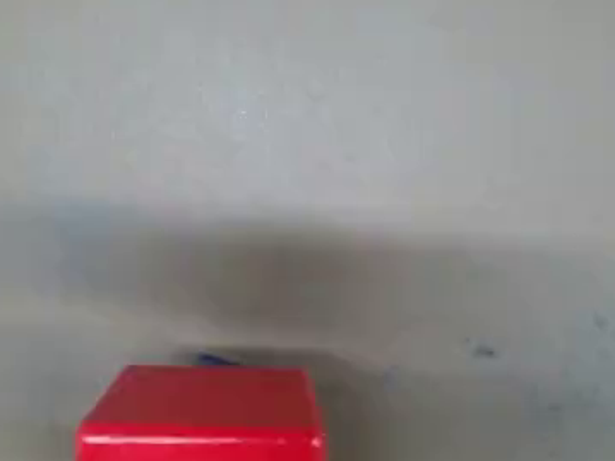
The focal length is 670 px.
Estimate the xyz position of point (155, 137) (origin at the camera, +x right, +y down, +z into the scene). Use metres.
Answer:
(-0.051, -0.031, 0.221)

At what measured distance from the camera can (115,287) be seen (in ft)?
0.731

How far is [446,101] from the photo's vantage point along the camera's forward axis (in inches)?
8.85

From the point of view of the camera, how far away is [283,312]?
8.89 inches

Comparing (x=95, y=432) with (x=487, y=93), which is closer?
(x=95, y=432)

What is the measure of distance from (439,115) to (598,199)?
0.060 m

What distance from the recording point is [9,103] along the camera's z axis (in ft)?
0.716

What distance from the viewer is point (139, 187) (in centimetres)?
22.2

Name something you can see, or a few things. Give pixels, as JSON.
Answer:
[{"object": "blue cube", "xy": [221, 360]}]

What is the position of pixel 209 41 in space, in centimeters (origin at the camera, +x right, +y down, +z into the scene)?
(-3.2, -6.1, 22.0)

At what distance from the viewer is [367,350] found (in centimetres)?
22.8

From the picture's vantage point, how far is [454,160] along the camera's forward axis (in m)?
0.226

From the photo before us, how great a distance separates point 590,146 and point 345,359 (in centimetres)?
10.7

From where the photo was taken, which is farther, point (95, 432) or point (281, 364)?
point (281, 364)

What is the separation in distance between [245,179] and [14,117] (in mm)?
80

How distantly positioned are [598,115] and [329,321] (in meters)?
0.110

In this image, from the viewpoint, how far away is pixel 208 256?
0.224 meters
